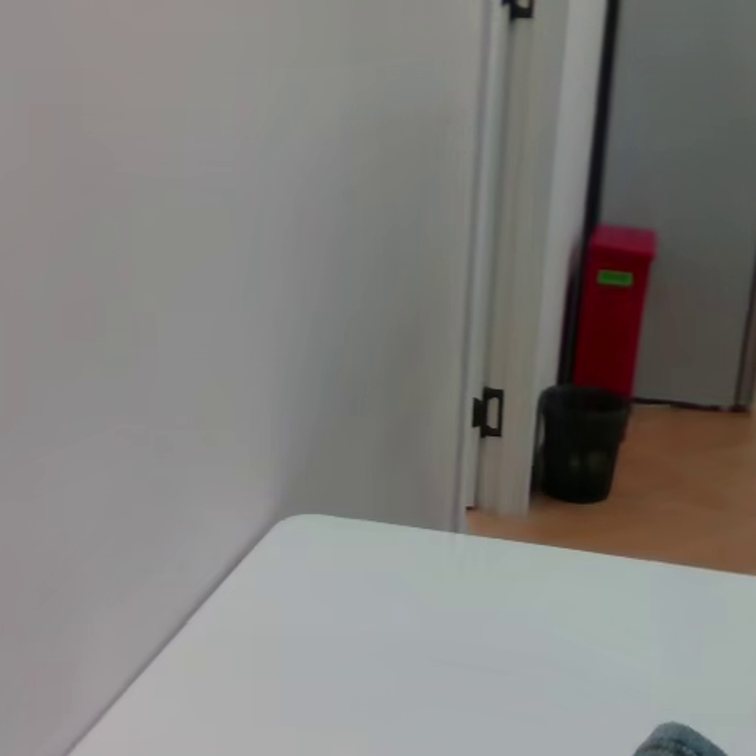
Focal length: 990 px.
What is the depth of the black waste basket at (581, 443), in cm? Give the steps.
Actual size: about 30.5 cm
Edge pixels: (565, 500), (588, 388)
Size in pixels = sqrt((588 - 565)^2 + (500 - 388)^2) = 114 px
Depth = focal length * actual size / size in pixels = 990 * 30.5 / 114 = 264.9 cm
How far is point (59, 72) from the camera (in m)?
0.44
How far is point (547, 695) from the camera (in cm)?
56.7
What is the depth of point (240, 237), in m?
0.66
